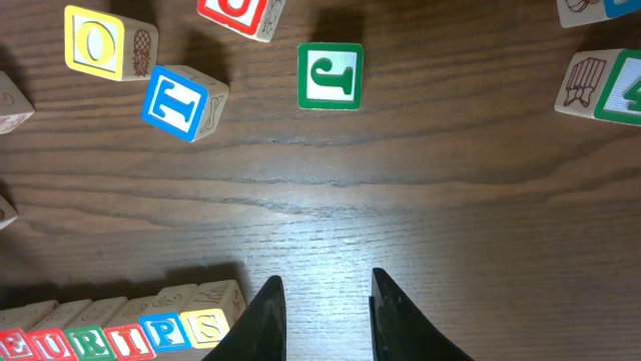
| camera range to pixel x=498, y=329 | 0.22m |
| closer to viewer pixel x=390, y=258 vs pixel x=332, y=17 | Pixel x=332, y=17 |
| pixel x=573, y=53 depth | 0.17m |
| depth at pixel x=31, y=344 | 0.23m |
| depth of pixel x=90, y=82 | 0.20m |
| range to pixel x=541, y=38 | 0.17m |
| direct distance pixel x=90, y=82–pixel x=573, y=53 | 0.27m |
